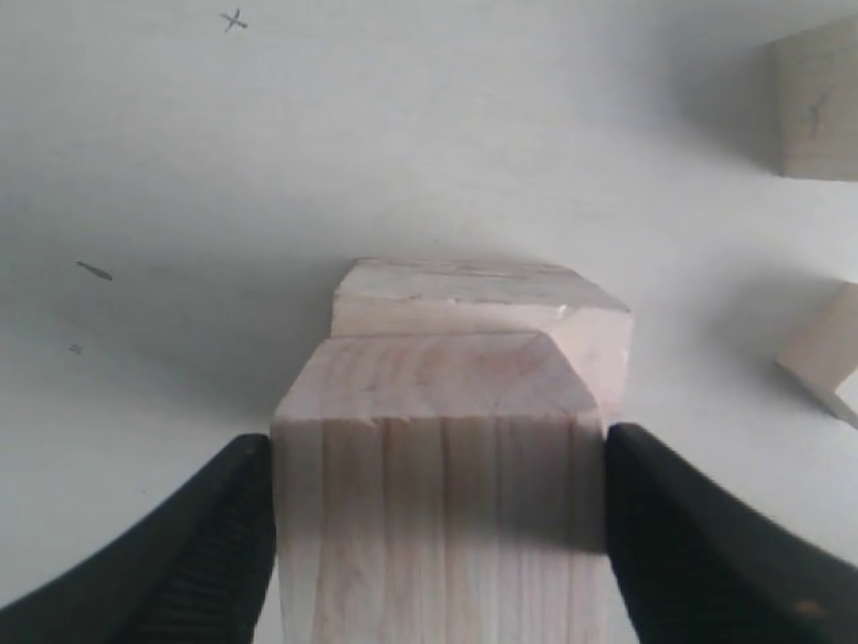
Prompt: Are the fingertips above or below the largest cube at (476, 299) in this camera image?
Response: below

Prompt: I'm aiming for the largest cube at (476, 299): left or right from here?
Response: right

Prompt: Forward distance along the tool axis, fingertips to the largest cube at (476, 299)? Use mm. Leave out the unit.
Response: 64

